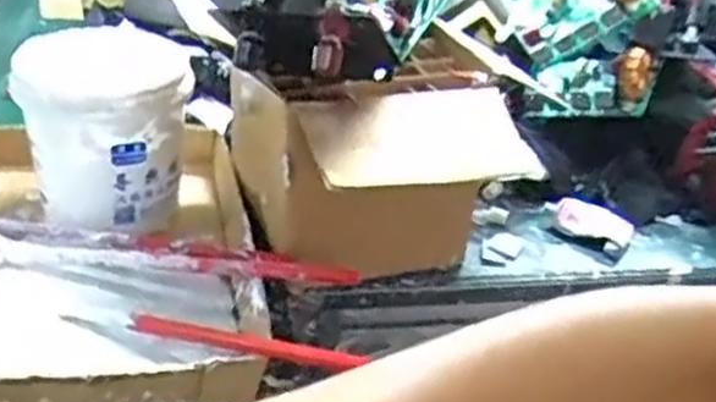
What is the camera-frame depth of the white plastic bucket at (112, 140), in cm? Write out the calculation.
Edges: (100, 26), (100, 230)
True size parallel to the image plane ≈ 15.3 cm
Size in the image = 230 - 26 = 204 px
Focal length ≈ 880 px
Distance = focal length * true size / size in the image = 880 * 15.3 / 204 = 66.0 cm
